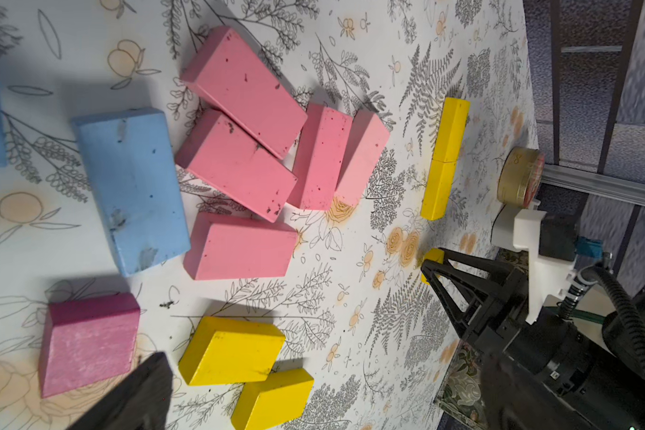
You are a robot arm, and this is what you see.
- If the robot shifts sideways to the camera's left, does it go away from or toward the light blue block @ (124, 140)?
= toward
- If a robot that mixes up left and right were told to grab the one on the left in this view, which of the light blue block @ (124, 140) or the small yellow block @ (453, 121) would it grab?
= the small yellow block
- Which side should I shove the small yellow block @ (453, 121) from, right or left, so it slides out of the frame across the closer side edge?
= left
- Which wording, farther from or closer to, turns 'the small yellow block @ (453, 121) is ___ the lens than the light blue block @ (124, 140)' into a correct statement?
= farther from
